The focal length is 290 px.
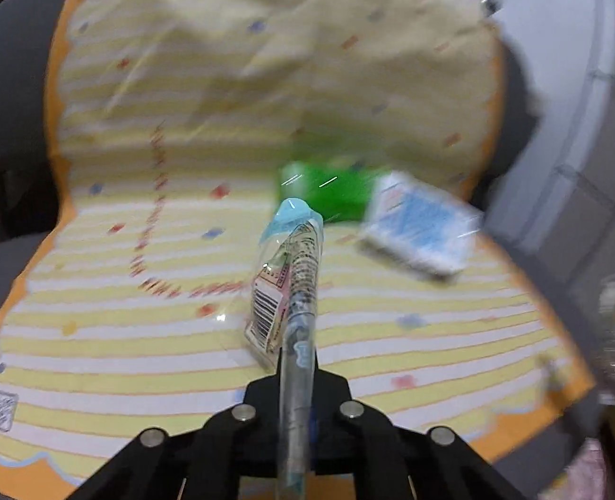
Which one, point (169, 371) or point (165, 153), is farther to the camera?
point (165, 153)

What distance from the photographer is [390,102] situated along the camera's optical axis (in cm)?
30.5

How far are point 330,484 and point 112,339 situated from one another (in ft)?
0.53

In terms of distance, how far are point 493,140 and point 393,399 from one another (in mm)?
412

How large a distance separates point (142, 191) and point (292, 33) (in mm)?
245

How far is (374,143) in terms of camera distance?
1.091 feet

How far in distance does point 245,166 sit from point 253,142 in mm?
31

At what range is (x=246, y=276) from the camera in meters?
0.22

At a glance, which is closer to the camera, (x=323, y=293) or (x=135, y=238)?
(x=323, y=293)

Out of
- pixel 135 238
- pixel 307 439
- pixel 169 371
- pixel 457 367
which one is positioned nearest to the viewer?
pixel 307 439

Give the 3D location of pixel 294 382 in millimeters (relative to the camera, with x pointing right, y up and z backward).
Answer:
(-3, -38, -77)

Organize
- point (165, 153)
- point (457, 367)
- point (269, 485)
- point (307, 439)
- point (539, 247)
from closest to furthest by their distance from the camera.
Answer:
1. point (307, 439)
2. point (269, 485)
3. point (457, 367)
4. point (165, 153)
5. point (539, 247)

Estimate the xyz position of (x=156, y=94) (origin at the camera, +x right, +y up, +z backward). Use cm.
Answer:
(-15.3, 16.8, -24.4)

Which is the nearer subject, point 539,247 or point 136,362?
point 136,362

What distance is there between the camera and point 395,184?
0.883 feet

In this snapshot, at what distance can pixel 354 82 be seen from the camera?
0.926ft

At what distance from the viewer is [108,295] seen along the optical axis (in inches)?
7.38

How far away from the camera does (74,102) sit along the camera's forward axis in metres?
0.21

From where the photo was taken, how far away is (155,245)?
24.3cm

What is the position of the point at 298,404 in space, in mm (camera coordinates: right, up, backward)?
(-2, -42, -72)

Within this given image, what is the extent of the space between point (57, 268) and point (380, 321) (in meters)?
0.29

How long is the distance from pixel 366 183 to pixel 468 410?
24.6 centimetres

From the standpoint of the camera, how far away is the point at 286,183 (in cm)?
28.6
